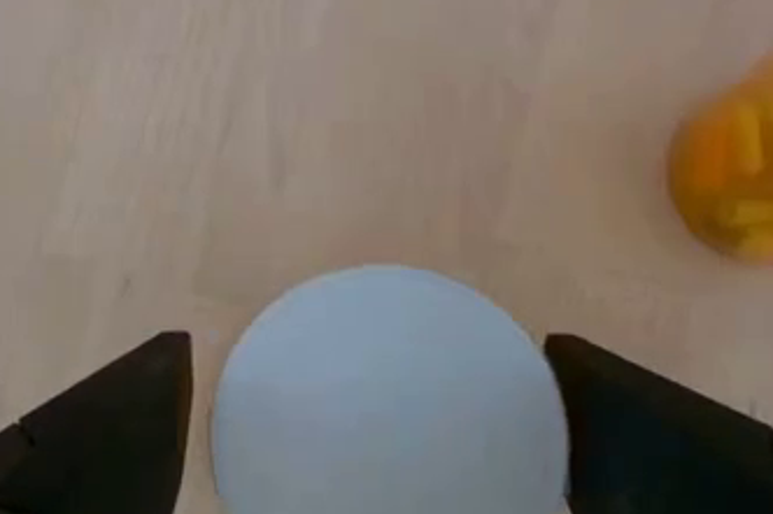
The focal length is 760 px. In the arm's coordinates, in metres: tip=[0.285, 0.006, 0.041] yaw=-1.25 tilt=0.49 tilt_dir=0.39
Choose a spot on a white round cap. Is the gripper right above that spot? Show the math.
White round cap: at (389, 429)
Where the gripper would land: (365, 381)
Error right in the picture: about 0.002 m
Error up in the picture: about -0.005 m
Picture right, in the arm's axes = (cos(yaw), sin(yaw)) = (cos(-1.25), sin(-1.25)) = (0.315, -0.949)
Picture up, in the arm's axes = (-sin(yaw), cos(yaw)) = (0.949, 0.315)
Move = error right * picture right + error up * picture up = 0.002 * (0.315, -0.949) + (-0.005) * (0.949, 0.315) = (-0.004, -0.003) m
Goal = tip + move = (0.285, 0.006) + (-0.004, -0.003) = (0.281, 0.003) m
Length of the move = sqrt((-0.004)^2 + (-0.003)^2) = 0.005 m
Lined up (within 0.02 m)? 0.005 < 0.02, so yes
